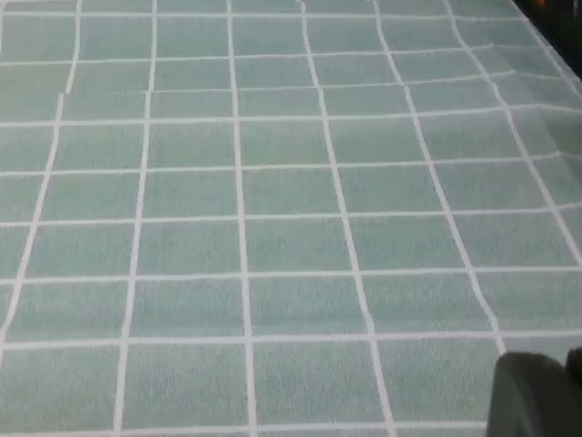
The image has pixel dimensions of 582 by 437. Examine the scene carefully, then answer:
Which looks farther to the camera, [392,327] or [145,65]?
[145,65]

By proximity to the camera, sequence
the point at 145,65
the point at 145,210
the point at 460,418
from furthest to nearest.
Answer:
the point at 145,65
the point at 145,210
the point at 460,418

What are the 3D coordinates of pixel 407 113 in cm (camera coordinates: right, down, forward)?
(6.6, -6.0, 47.9)

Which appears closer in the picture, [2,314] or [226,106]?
[2,314]

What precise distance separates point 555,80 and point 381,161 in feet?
0.446

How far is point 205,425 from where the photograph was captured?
1.014ft

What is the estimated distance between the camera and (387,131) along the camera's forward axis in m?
0.464

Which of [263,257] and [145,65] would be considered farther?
[145,65]

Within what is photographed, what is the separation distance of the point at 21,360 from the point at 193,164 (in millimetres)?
147

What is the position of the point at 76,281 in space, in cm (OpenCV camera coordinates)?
(-9.5, 2.8, 36.5)

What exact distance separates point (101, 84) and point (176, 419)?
251 mm

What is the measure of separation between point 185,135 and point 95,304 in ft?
0.437

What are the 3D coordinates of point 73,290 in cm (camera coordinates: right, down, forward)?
(-9.4, 3.2, 36.0)

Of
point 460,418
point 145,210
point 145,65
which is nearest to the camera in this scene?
point 460,418

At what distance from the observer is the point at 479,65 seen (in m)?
0.520

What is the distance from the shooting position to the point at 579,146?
457 mm

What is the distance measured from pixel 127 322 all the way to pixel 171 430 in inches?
2.30

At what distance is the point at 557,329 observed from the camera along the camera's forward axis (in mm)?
353

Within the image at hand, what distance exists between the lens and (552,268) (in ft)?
1.255

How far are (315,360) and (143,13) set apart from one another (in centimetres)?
31.0

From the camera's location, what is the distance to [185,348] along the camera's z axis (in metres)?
0.337

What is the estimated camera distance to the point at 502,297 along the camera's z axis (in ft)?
1.203

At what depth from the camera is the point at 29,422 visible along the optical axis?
0.307 m
